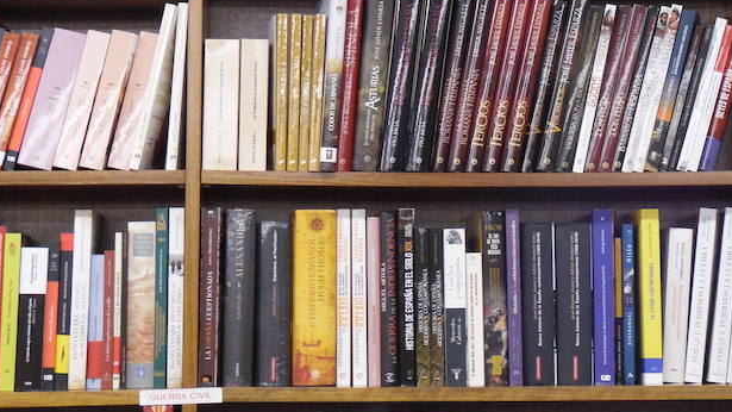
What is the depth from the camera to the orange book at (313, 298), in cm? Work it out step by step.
Edge pixels: (315, 209), (313, 386)
True size across the line of sight ≈ 31.8 cm
Apparent size = √((315 - 313)² + (386 - 209)²) = 177 px
Focal length ≈ 1270 px
Distance from the camera = focal length × true size / apparent size = 1270 × 31.8 / 177 = 228.2 cm
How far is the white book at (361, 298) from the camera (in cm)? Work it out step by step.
Edge pixels: (360, 209), (360, 386)
True size across the line of sight ≈ 31.8 cm
Apparent size = 386 - 209 = 177 px
Distance from the camera = focal length × true size / apparent size = 1270 × 31.8 / 177 = 228.2 cm
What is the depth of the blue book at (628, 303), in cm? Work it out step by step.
Edge pixels: (629, 221), (628, 385)
True size across the line of sight ≈ 29.8 cm
Apparent size = √((629 - 628)² + (385 - 221)²) = 164 px
Distance from the camera = focal length × true size / apparent size = 1270 × 29.8 / 164 = 230.8 cm
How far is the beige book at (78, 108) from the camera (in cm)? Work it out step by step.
Edge pixels: (99, 31), (64, 170)
True size across the line of sight ≈ 25.8 cm
Apparent size = √((99 - 64)² + (170 - 31)²) = 143 px
Distance from the camera = focal length × true size / apparent size = 1270 × 25.8 / 143 = 229.1 cm
